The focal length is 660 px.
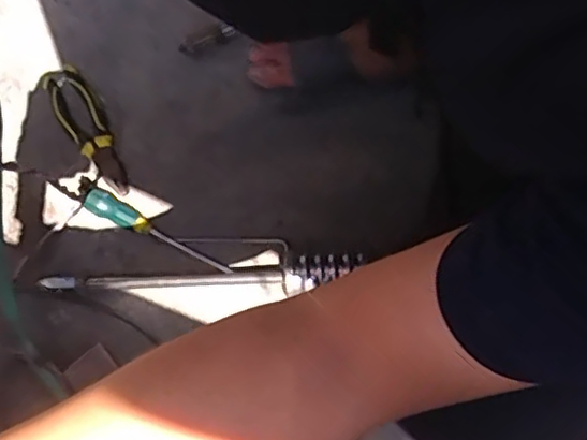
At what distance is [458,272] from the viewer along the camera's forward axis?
29.2cm

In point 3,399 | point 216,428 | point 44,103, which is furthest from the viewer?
point 44,103

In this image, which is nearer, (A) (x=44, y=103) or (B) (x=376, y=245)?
(B) (x=376, y=245)

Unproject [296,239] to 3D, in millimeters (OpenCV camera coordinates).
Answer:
(4, 25, 834)

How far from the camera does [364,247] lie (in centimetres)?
82.0

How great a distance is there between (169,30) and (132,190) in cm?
22.6

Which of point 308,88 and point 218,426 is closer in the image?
point 218,426

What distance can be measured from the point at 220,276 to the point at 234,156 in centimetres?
15.8

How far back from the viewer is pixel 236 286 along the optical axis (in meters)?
0.818

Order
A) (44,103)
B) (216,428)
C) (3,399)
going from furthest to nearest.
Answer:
(44,103)
(3,399)
(216,428)

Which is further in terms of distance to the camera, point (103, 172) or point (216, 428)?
point (103, 172)

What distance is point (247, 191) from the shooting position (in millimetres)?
846

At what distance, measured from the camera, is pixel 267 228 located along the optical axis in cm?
83.9

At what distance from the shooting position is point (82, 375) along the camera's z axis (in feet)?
2.581

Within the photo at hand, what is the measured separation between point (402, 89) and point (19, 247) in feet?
1.742

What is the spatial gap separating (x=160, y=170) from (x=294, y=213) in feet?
0.600

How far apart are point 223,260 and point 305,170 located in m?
0.154

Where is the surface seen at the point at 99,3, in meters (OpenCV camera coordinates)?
(-0.266, -0.296, 0.917)

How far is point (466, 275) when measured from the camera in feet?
0.943

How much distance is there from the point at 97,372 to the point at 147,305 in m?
0.099

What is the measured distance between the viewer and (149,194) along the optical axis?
34.01 inches

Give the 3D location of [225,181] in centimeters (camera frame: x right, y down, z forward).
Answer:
(-8.6, -4.9, 84.9)

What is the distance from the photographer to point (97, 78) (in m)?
0.896
